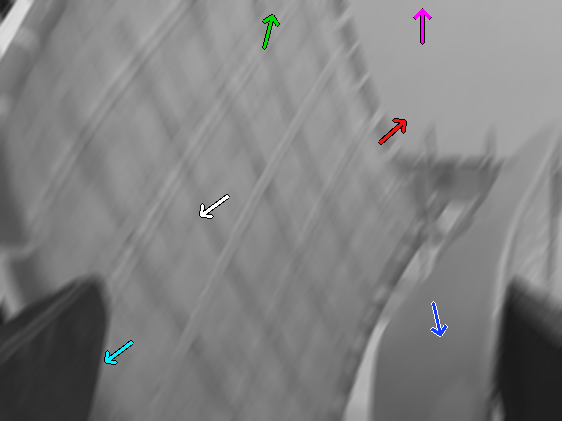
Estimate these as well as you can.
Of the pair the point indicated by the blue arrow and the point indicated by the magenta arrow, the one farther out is the point indicated by the magenta arrow.
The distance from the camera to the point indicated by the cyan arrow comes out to 18 centimetres.
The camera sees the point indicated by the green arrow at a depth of 26 centimetres.
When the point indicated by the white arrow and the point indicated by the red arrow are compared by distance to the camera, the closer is the point indicated by the white arrow.
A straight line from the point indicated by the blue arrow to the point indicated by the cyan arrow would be 8 centimetres long.
